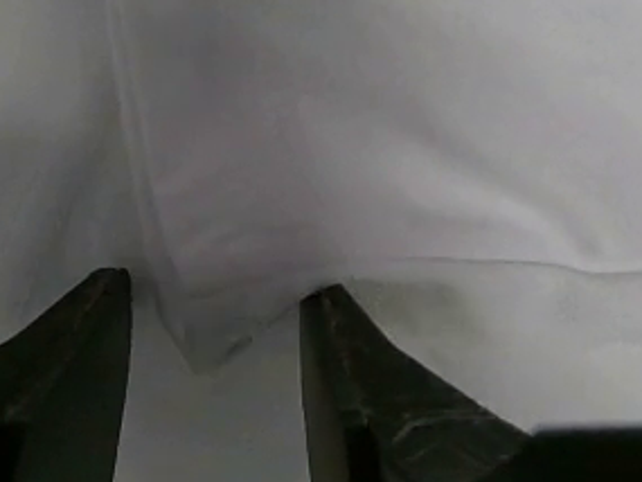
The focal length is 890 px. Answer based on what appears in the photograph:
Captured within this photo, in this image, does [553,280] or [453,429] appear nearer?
[453,429]

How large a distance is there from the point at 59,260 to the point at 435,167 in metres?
0.065

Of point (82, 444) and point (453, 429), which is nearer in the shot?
point (453, 429)

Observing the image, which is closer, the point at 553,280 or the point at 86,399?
the point at 86,399

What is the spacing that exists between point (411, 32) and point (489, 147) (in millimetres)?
23

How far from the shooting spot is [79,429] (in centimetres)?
11.1

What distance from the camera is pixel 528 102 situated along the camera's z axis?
0.467 ft

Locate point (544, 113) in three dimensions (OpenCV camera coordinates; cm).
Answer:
(3.5, -2.0, 14.4)

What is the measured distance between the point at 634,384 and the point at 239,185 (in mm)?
82

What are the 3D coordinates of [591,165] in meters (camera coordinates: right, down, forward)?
(0.044, -0.013, 0.148)

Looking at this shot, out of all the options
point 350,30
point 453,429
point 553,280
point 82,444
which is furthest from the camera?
point 553,280

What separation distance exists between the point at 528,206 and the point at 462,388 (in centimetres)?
3.5

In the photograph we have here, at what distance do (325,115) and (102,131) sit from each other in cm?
3.6

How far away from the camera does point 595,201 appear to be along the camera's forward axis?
15.1 centimetres

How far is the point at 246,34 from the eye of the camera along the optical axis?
133mm

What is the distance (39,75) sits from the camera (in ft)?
0.441

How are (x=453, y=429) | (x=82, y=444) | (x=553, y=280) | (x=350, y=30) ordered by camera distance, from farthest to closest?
(x=553, y=280) → (x=350, y=30) → (x=82, y=444) → (x=453, y=429)

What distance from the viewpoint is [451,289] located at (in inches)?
6.07

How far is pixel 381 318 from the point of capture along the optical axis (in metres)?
0.154

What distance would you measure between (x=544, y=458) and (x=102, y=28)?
110mm

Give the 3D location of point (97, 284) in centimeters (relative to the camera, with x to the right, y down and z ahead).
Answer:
(-3.4, 0.7, 13.4)

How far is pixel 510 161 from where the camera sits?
0.146 meters

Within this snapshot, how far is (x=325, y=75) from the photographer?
0.448ft
